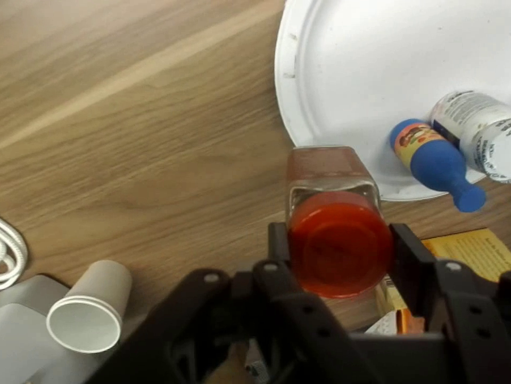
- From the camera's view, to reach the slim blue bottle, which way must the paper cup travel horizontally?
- Right.
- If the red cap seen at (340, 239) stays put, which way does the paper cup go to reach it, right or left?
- Right.
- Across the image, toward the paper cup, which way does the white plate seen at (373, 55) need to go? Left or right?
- Left.
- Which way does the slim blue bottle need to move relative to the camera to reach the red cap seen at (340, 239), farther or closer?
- Closer.
